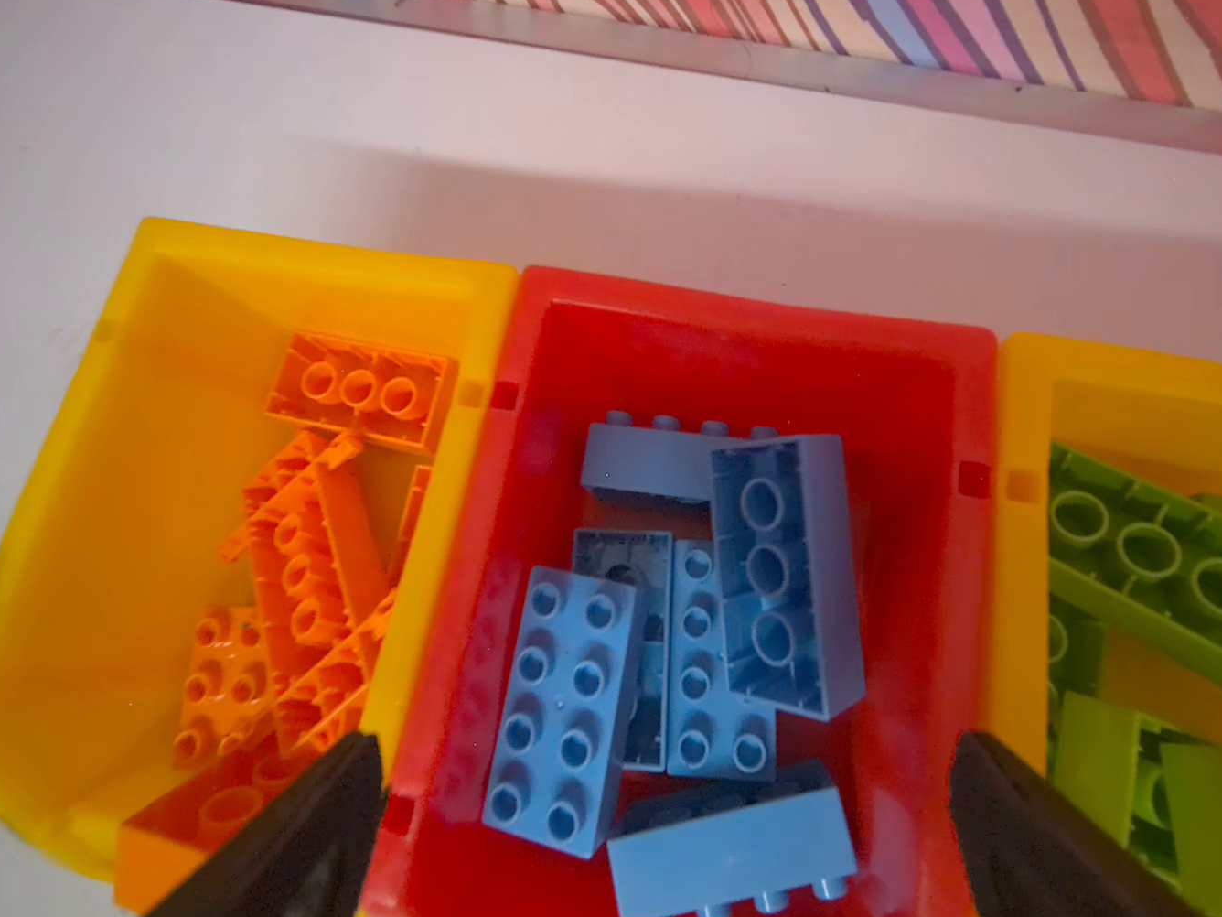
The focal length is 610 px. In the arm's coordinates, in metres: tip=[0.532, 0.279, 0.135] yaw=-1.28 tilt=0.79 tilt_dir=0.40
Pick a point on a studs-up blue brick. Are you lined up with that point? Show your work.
Studs-up blue brick: at (567, 704)
Spot straight below the gripper: (699, 712)
Offset right in the image ≈ -0.035 m
Offset up in the image ≈ 0.002 m
Image right, in the arm's axes = (cos(yaw), sin(yaw)) = (cos(-1.28), sin(-1.28)) = (0.287, -0.958)
Image up, in the arm's axes = (-sin(yaw), cos(yaw)) = (0.958, 0.287)
Move = offset right × image right + offset up × image up = -0.035 × (0.287, -0.958) + 0.002 × (0.958, 0.287) = (-0.008, 0.034) m
Goal = tip + move = (0.532, 0.279) + (-0.008, 0.034) = (0.524, 0.313) m
Distance to move = √((-0.008)² + 0.034²) = 0.035 m
Lined up (within 0.02 m)? 0.035 ≥ 0.02, so no
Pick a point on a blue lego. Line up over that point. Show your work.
Blue lego: at (720, 845)
Spot straight below the gripper: (699, 712)
Offset right in the image ≈ 0.005 m
Offset up in the image ≈ -0.029 m
Image right, in the arm's axes = (cos(yaw), sin(yaw)) = (cos(-1.28), sin(-1.28)) = (0.287, -0.958)
Image up, in the arm's axes = (-sin(yaw), cos(yaw)) = (0.958, 0.287)
Move = offset right × image right + offset up × image up = 0.005 × (0.287, -0.958) + (-0.029) × (0.958, 0.287) = (-0.026, -0.013) m
Goal = tip + move = (0.532, 0.279) + (-0.026, -0.013) = (0.506, 0.266) m
Distance to move = √((-0.026)² + (-0.013)²) = 0.029 m
Lined up before the move (within 0.02 m)? 0.029 ≥ 0.02, so no
